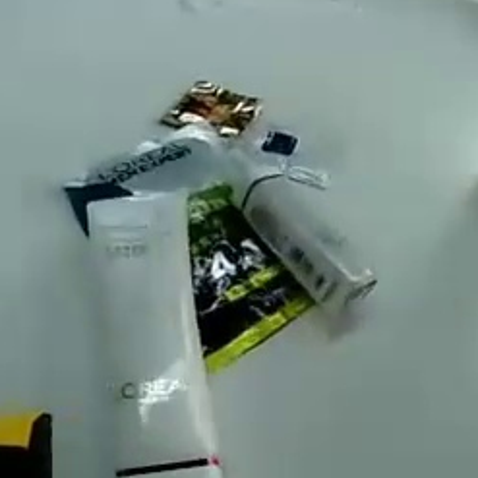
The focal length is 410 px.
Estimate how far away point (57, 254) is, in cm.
21.0
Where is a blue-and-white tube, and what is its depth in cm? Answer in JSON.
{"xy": [138, 167], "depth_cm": 25.8}
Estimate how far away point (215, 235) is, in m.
0.234
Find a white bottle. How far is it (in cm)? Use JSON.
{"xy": [304, 240], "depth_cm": 21.1}
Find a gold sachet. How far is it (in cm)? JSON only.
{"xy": [211, 105], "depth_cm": 31.8}
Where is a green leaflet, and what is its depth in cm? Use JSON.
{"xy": [240, 291], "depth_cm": 21.6}
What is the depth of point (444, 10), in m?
0.711
